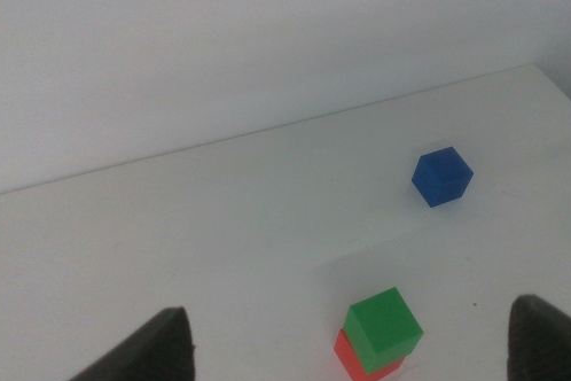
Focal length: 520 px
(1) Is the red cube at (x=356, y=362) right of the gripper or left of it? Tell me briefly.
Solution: Right.
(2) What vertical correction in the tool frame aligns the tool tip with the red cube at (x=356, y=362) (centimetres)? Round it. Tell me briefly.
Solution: It's 25cm down.
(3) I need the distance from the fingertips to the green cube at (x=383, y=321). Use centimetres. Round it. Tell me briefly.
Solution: 35cm away.
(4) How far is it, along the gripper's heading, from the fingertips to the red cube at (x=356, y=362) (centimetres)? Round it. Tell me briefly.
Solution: Approximately 32cm.
